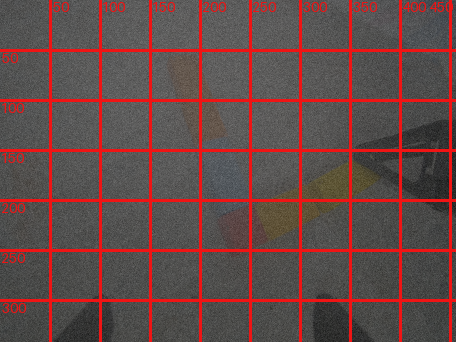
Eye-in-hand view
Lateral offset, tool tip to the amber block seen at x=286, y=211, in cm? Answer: 6.1 right
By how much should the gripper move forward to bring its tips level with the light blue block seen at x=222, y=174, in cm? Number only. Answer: 14.4
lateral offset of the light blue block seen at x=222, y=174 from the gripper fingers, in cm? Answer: 0.6 right
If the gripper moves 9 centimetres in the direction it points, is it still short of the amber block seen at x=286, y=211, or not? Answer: Yes.
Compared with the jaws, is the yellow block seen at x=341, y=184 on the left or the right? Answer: right
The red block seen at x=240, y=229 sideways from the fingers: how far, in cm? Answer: 2.0 right
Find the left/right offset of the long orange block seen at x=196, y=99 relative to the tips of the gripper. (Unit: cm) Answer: 1.7 left
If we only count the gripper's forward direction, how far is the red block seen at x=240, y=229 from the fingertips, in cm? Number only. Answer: 11.3
